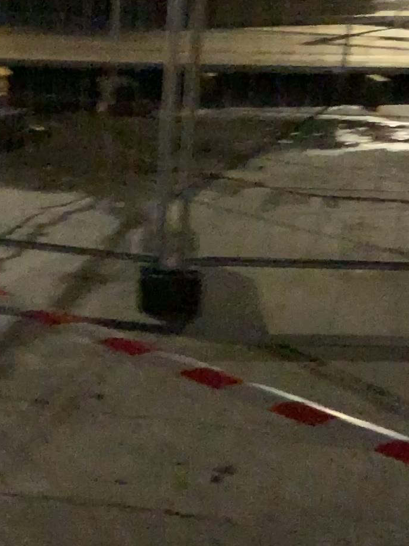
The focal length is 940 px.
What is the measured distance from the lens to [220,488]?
2.47m

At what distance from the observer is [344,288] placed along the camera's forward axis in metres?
3.79

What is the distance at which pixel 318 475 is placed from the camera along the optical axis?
2.56m

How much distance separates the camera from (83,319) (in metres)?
3.39

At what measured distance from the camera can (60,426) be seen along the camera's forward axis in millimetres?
2696

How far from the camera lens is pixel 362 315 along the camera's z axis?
11.8 ft

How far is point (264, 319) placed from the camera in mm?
3550

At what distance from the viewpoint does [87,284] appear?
369 cm
